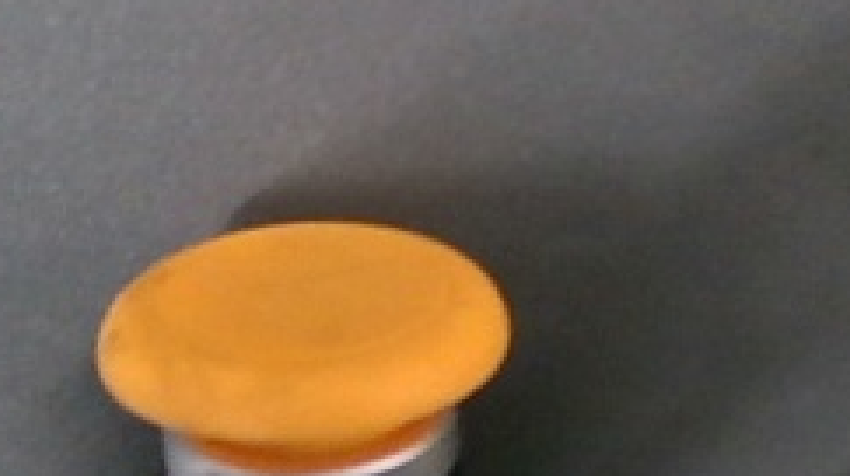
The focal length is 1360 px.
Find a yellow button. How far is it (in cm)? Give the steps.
Location: (295, 344)
Endpoints: (116, 398), (489, 280)
Size in the image = √((489 − 116)² + (398 − 280)²) = 391 px
Actual size ≈ 3.6 cm
Distance = focal length × actual size / size in the image = 1360 × 3.6 / 391 = 12.5 cm
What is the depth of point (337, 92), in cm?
14.0
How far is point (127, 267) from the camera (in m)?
0.146
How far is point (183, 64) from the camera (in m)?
0.138
